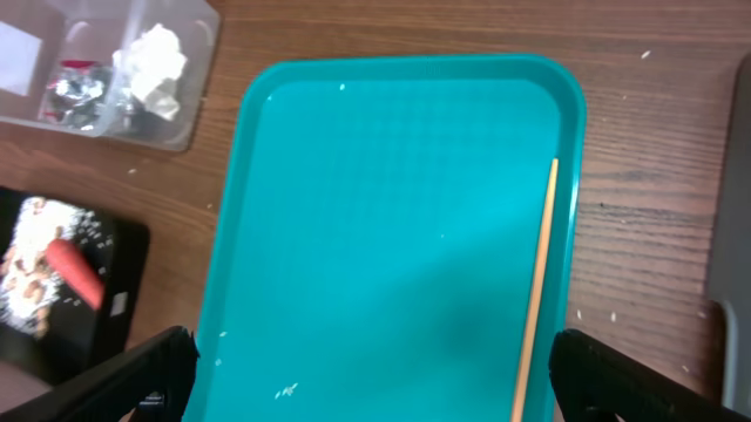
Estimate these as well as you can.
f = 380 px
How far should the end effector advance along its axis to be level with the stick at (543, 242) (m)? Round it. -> 0.16 m
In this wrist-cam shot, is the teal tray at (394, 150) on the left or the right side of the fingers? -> right
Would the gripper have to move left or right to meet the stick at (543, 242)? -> right
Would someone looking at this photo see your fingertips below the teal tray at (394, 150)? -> yes
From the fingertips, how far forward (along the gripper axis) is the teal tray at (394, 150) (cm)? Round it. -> 24 cm
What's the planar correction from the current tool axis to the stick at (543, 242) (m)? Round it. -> right 0.12 m / down 0.06 m
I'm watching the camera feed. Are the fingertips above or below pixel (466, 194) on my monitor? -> below
